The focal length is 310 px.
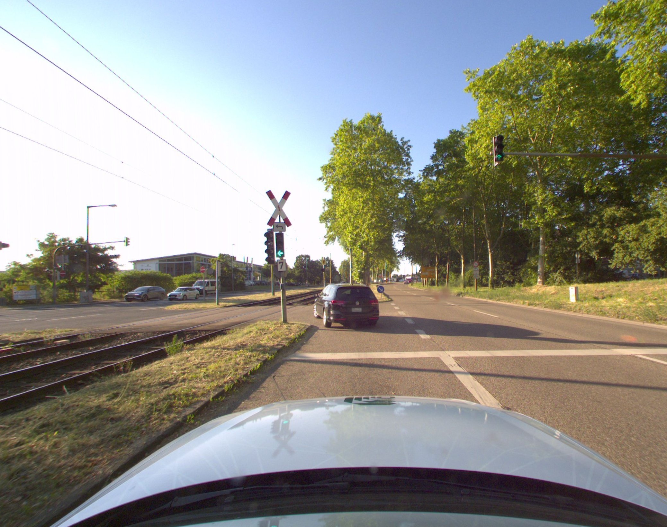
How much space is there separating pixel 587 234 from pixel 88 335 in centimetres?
2868

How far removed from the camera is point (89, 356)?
24.9ft

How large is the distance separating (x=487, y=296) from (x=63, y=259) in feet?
127

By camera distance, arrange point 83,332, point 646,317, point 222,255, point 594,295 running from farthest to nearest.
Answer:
point 222,255
point 594,295
point 83,332
point 646,317

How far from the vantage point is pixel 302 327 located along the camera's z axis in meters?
9.78

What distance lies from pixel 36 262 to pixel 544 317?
43971 mm

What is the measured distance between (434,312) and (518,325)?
16.8 feet

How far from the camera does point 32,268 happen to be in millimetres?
34147

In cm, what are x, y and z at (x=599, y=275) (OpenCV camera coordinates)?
(2586, 107, 2760)

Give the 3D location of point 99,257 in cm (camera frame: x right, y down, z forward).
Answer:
(-2531, -56, 3723)

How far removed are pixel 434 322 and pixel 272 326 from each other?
222 inches

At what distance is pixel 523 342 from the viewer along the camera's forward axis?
699 centimetres

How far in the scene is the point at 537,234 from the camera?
80.5 ft

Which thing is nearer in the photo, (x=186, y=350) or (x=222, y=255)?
(x=186, y=350)

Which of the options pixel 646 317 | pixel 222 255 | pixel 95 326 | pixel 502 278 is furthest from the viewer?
pixel 222 255

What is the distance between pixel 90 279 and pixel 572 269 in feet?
177

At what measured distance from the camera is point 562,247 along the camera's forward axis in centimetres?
2678

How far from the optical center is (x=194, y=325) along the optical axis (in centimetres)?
1215

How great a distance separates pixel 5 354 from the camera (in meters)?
8.74

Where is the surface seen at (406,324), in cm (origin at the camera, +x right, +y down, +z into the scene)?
(263, 211, 1064)

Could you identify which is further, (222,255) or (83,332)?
(222,255)

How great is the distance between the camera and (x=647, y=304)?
11181mm

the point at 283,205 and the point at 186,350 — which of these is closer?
the point at 186,350
